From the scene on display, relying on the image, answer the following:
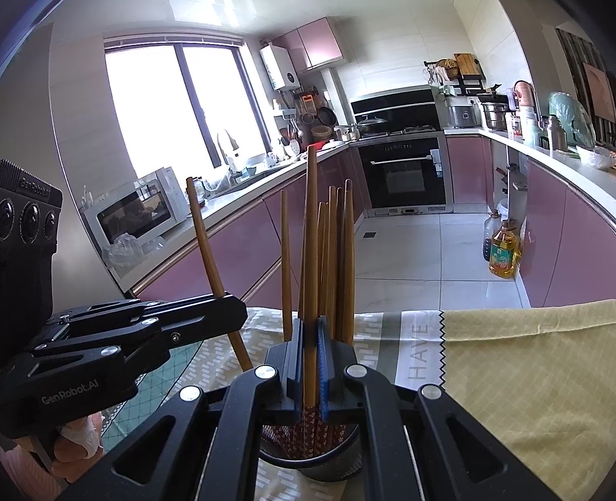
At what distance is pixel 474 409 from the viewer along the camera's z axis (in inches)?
5.71

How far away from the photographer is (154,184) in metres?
0.774

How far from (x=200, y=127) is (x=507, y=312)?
195.7cm

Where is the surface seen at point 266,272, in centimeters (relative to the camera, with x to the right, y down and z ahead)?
(-19.4, 10.1, 111.9)

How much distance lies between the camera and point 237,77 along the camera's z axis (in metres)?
1.839

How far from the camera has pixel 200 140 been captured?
5.057 ft

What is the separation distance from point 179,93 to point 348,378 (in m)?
1.995

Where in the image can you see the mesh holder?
[310, 464]

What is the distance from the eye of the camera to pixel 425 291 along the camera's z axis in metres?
1.287

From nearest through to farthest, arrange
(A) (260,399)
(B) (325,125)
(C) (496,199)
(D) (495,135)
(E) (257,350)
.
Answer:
(A) (260,399)
(E) (257,350)
(D) (495,135)
(C) (496,199)
(B) (325,125)

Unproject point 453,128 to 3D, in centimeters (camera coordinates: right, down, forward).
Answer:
(131.1, -113.2, 169.7)

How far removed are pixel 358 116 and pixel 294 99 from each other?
0.718 m

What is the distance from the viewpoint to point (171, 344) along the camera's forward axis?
0.087 m

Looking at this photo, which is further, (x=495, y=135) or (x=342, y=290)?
(x=495, y=135)

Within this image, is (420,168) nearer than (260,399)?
No

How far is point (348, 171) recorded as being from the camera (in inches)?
82.40

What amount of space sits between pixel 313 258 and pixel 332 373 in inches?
2.67

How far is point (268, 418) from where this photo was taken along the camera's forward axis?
63 mm
